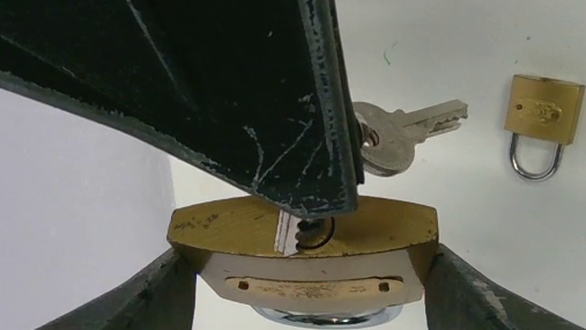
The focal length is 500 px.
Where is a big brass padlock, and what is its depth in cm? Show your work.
Position in the image: (362, 273)
Edges: (182, 255), (434, 255)
Span in pixels = 434 - 182 = 252 px
Physical span ~ 6.3 cm
Depth = focal length * physical span / span in pixels = 500 * 6.3 / 252 = 12.5 cm
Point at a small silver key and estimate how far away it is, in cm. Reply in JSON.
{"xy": [397, 131], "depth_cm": 11.5}
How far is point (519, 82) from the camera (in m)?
0.274
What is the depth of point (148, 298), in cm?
9.9
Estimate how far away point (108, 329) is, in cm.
8.3
